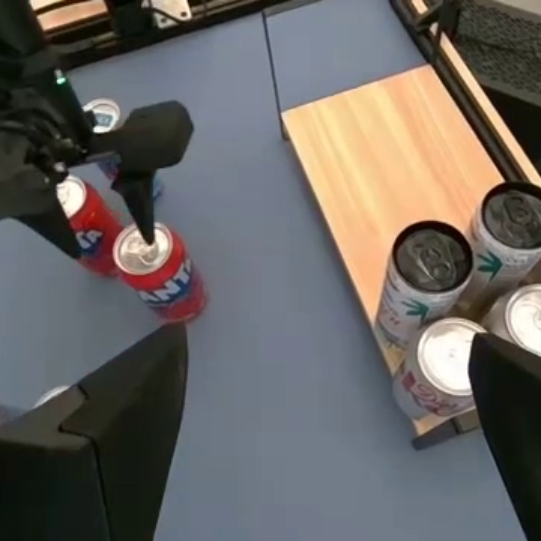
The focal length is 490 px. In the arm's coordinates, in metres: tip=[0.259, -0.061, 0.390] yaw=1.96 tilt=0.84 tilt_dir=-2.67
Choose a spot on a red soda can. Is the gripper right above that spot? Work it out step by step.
Red soda can: at (157, 269)
Going straight down, the gripper lands at: (340, 484)
Offset right in the picture ~ -0.154 m
Offset up in the picture ~ 0.166 m
Picture right, in the arm's axes = (cos(yaw), sin(yaw)) = (cos(1.96), sin(1.96)) = (-0.379, 0.925)
Picture up, in the arm's axes = (-sin(yaw), cos(yaw)) = (-0.925, -0.379)
Move = offset right * picture right + offset up * picture up = -0.154 * (-0.379, 0.925) + 0.166 * (-0.925, -0.379) = (-0.095, -0.205) m
Target = tip + move = (0.259, -0.061) + (-0.095, -0.205) = (0.164, -0.266) m
Length of the move = sqrt((-0.095)**2 + (-0.205)**2) = 0.226 m
Lined up (within 0.02 m)? 0.226 >= 0.02, so no
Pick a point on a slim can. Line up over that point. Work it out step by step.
Slim can: at (430, 260)
Going straight down, the gripper lands at: (340, 484)
Offset right in the picture ~ 0.067 m
Offset up in the picture ~ 0.126 m
Picture right, in the arm's axes = (cos(yaw), sin(yaw)) = (cos(1.96), sin(1.96)) = (-0.379, 0.925)
Picture up, in the arm's axes = (-sin(yaw), cos(yaw)) = (-0.925, -0.379)
Move = offset right * picture right + offset up * picture up = 0.067 * (-0.379, 0.925) + 0.126 * (-0.925, -0.379) = (-0.142, 0.014) m
Target = tip + move = (0.259, -0.061) + (-0.142, 0.014) = (0.117, -0.047) m
Length of the move = sqrt((-0.142)**2 + 0.014**2) = 0.143 m
Lined up before moving (within 0.02 m)? 0.143 >= 0.02, so no
